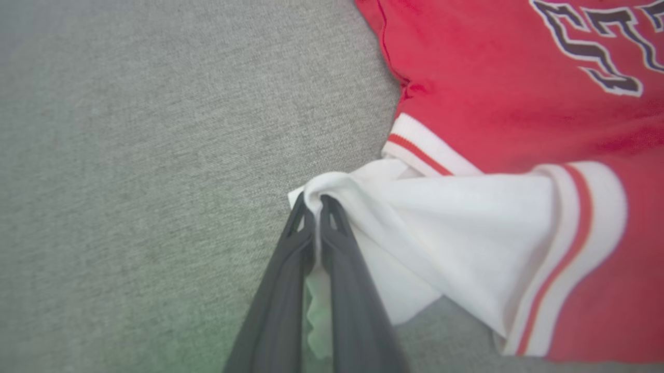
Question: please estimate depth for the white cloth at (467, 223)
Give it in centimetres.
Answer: 9.2 cm

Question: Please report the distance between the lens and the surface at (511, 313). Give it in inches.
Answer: 3.5 in

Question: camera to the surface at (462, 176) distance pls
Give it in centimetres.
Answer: 9.7 cm

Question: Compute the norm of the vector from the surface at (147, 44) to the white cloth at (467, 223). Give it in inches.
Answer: 7.4 in

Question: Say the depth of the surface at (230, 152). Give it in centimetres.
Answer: 11.3 cm

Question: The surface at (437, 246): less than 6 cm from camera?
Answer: No

